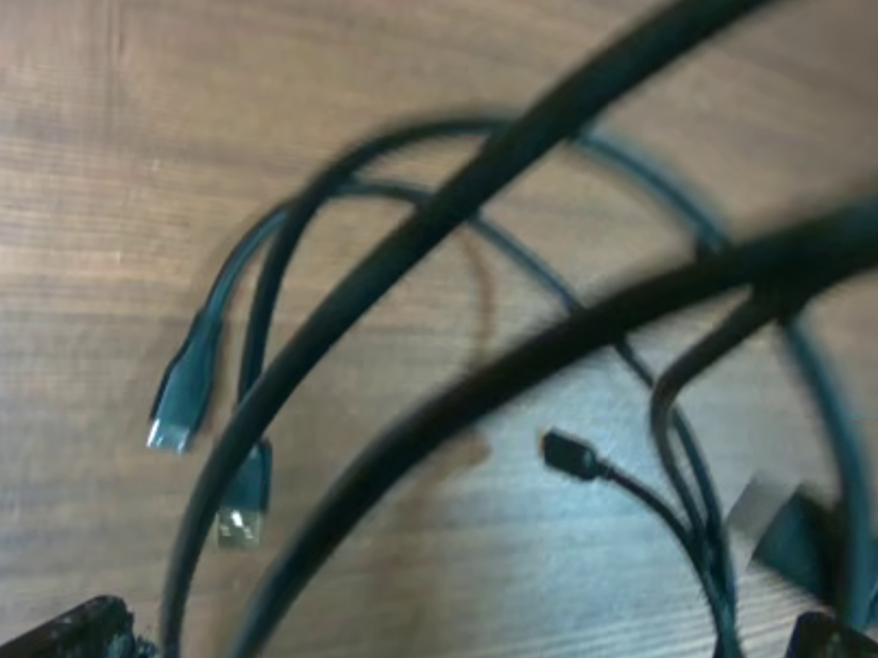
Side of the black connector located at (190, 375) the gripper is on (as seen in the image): right
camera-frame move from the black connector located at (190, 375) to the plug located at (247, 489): 16 mm to the right, 38 mm down and 9 mm forward
